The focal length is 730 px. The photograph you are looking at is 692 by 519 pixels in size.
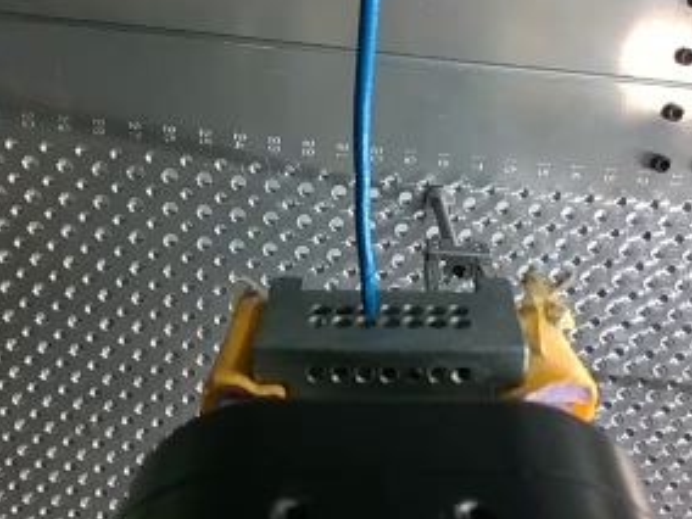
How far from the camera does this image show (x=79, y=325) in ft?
1.57

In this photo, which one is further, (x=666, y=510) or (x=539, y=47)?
(x=666, y=510)

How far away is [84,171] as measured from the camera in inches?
17.43

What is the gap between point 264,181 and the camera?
1.444 ft

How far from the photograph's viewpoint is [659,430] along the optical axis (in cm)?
48.9

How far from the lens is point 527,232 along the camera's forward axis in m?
0.44

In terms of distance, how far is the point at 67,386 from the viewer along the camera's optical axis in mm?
493

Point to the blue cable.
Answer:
(364, 135)

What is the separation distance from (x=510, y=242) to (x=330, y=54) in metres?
0.15

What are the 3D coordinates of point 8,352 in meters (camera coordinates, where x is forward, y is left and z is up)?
(0.486, 0.218, -0.060)

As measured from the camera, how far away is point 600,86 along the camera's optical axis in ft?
1.35

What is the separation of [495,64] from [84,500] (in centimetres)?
40.7

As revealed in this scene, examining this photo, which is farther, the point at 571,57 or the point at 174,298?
the point at 174,298

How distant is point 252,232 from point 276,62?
0.338 ft

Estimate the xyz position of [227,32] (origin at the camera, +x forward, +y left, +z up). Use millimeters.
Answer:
(412, 65, 125)

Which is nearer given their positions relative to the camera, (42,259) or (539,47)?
(539,47)

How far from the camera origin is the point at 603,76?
41.3cm

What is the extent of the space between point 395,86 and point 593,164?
0.13 m

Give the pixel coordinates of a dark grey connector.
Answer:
[386,371]
